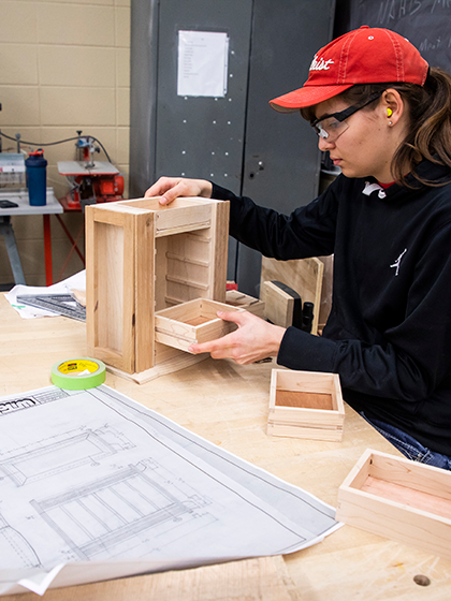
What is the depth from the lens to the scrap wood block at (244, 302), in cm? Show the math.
Edge pixels: (225, 294), (264, 309)
Actual size across the view ~ 10.5 cm
Size in the image = sqrt((264 - 225)**2 + (309 - 294)**2) = 42 px
Focal length ~ 560 px
Distance = focal length * actual size / size in the image = 560 * 10.5 / 42 = 140.0 cm
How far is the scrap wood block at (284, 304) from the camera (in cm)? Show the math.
Edge pixels: (281, 282), (281, 326)
Actual size across the view ~ 11.3 cm
Size in the image = 326 - 282 = 44 px
Distance = focal length * actual size / size in the image = 560 * 11.3 / 44 = 143.8 cm
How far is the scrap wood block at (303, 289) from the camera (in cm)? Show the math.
Edge pixels: (314, 257), (314, 335)
Actual size across the view ~ 23.4 cm
Size in the image = 335 - 257 = 78 px
Distance = focal length * actual size / size in the image = 560 * 23.4 / 78 = 168.0 cm
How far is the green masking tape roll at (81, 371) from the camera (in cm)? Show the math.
Edge pixels: (51, 373), (105, 373)
Actual size across the view ~ 10.8 cm
Size in the image = 105 - 51 = 54 px
Distance = focal length * actual size / size in the image = 560 * 10.8 / 54 = 112.0 cm
